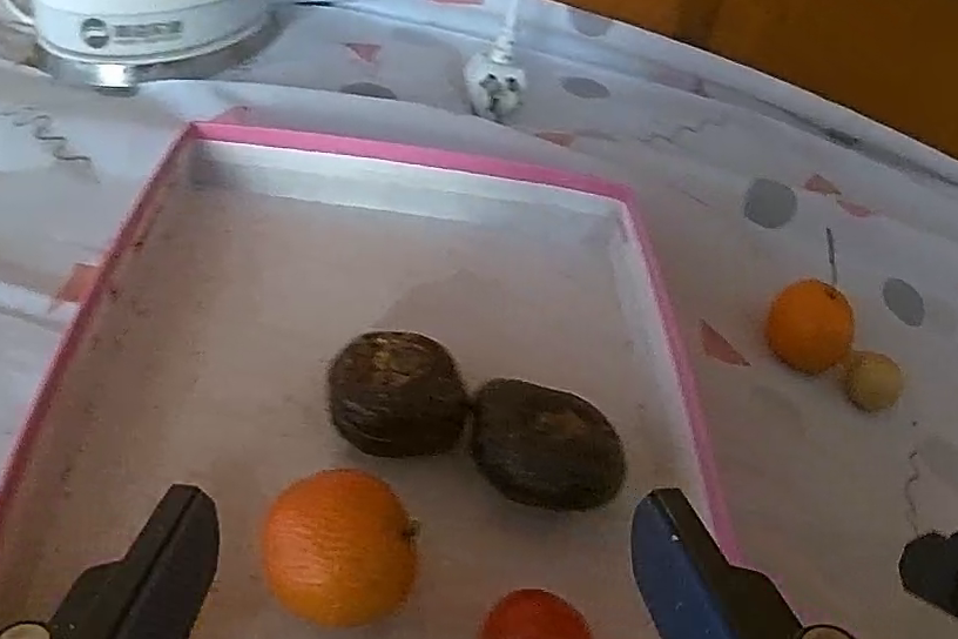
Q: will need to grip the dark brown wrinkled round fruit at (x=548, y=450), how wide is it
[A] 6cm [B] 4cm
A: [B] 4cm
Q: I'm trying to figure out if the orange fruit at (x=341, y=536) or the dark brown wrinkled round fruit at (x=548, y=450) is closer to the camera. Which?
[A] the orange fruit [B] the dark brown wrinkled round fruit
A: [A] the orange fruit
